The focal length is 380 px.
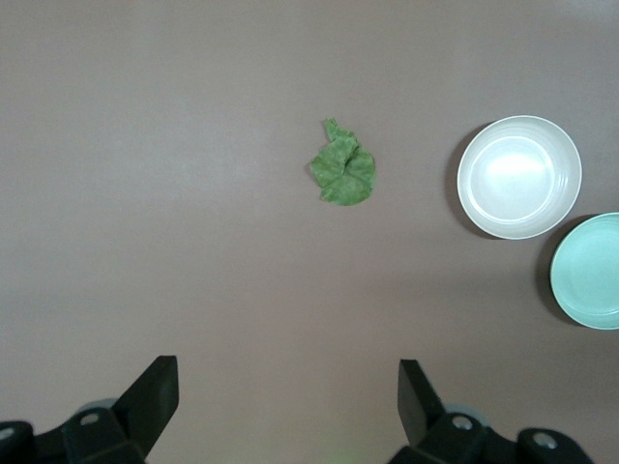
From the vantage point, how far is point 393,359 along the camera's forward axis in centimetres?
66.8

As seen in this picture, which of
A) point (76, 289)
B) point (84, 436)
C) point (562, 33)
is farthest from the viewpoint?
point (76, 289)

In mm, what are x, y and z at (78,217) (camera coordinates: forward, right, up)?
(648, -407, 32)

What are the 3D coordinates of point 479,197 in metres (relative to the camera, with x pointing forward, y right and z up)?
(0.622, 0.278, 0.064)

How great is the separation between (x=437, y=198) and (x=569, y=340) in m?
0.35

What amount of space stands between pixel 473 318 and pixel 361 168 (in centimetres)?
32.9

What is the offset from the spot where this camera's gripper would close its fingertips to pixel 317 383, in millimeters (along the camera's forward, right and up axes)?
(512, 20, -204)

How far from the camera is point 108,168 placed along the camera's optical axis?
637mm

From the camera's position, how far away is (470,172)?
0.62 m

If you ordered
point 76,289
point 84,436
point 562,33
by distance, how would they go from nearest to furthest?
point 84,436
point 562,33
point 76,289

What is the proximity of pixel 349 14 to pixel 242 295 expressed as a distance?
19.64 inches

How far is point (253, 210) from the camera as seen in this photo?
2.102 feet

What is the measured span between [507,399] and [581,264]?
27.3cm

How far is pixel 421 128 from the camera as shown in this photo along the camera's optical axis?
2.029 ft

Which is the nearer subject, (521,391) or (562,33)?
(562,33)

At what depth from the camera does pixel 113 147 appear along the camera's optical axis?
63.2 centimetres

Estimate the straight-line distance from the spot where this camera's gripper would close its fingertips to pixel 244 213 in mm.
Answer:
500

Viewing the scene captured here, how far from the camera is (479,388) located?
672mm

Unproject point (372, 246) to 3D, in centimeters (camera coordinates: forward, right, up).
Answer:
(64.4, 10.3, -1.7)

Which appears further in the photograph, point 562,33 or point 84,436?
point 562,33

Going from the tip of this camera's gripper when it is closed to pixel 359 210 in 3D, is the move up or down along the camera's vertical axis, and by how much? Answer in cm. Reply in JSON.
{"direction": "up", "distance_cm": 10.6}

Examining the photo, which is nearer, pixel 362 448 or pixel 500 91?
pixel 500 91

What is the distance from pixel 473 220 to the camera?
2.000 feet

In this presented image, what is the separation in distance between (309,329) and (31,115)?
0.60m

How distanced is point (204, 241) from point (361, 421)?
43.3cm

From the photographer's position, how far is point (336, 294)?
65.6cm

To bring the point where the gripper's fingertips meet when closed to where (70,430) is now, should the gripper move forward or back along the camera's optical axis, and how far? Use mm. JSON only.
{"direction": "back", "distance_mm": 61}
